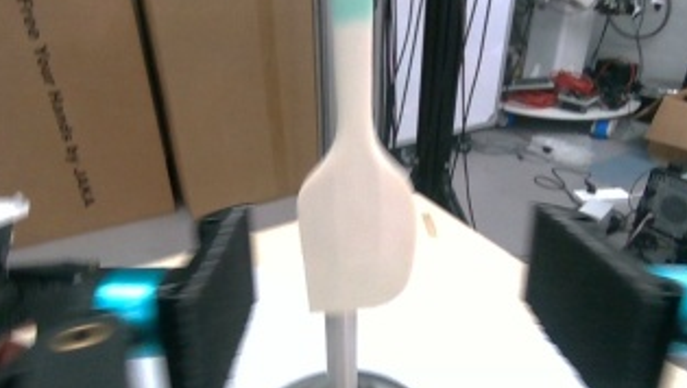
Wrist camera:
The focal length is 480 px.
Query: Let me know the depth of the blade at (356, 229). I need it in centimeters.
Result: I'd estimate 15.6cm.
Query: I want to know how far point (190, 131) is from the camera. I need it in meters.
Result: It's about 1.738m away.
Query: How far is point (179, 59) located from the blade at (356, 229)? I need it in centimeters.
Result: My estimate is 163.8cm.
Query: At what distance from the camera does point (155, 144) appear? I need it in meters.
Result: 1.797m.
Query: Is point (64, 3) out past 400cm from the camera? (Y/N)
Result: N
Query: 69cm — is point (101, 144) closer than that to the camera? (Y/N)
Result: N
